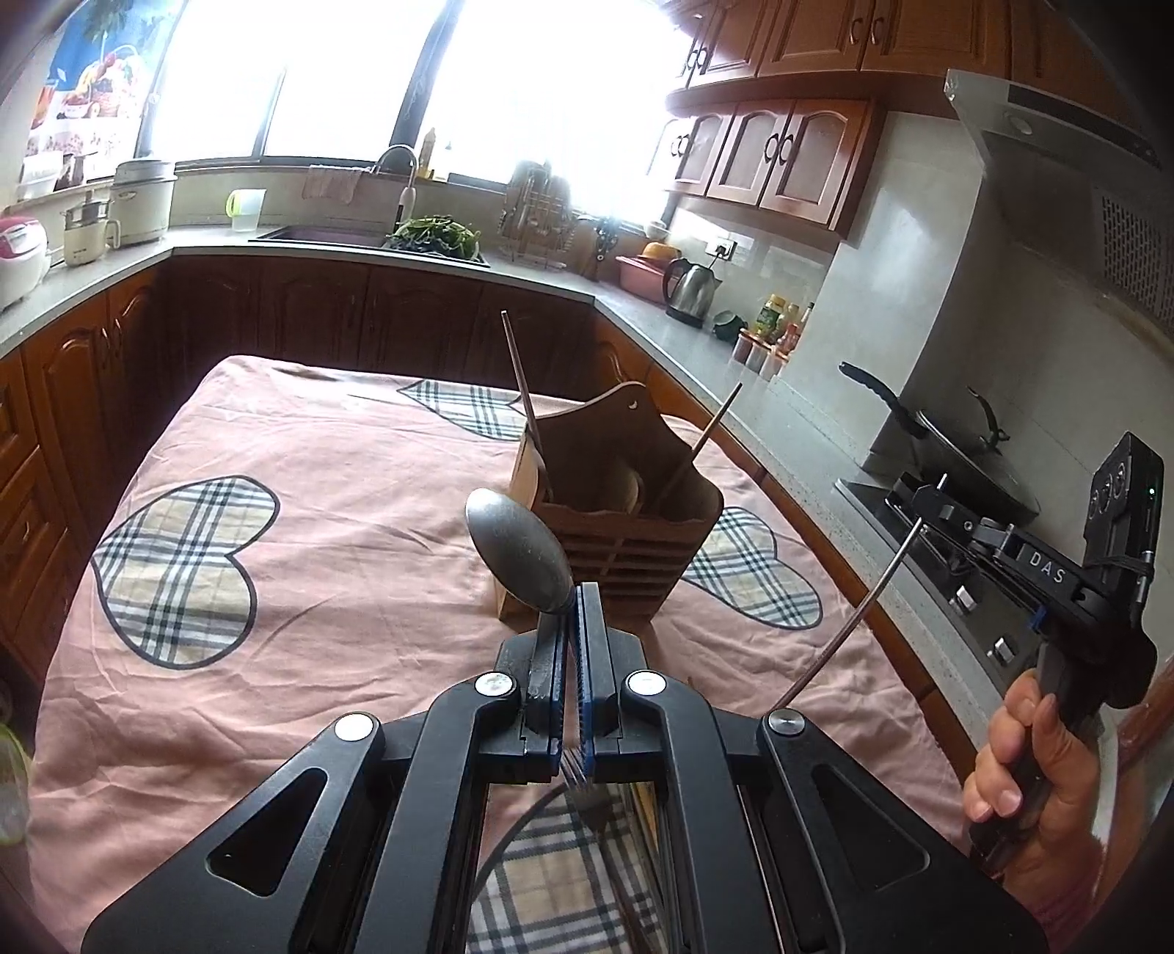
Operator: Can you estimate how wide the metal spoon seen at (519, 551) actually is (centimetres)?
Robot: Looks like 1.8 cm.
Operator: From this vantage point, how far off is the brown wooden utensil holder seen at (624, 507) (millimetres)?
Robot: The depth is 313 mm.
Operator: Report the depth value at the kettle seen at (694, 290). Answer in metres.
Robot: The depth is 1.481 m.
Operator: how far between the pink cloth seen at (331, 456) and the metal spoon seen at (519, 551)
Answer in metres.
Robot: It comes to 0.403 m.
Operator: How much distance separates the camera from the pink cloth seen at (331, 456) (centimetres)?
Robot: 43.2 cm.
